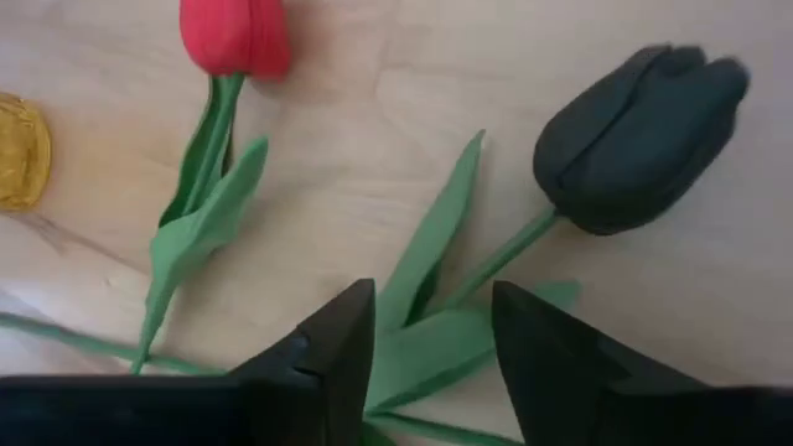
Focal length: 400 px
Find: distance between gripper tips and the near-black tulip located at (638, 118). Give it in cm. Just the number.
6
